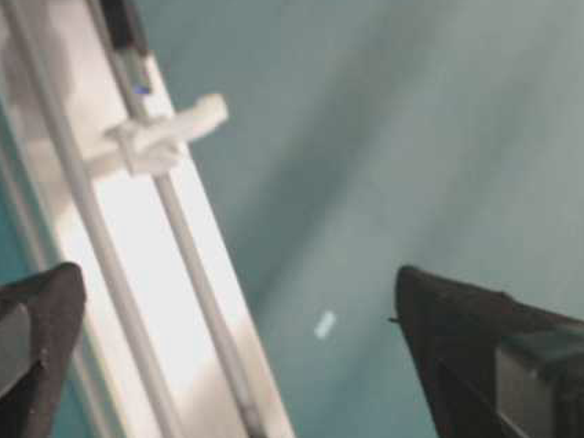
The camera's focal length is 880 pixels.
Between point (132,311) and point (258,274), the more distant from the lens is point (258,274).
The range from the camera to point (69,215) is 11 inches.
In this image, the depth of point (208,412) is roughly 12 inches.
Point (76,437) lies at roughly 12 inches from the camera.
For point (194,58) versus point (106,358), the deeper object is point (194,58).
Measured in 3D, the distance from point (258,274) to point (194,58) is 4 inches.
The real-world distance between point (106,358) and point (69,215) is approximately 2 inches.
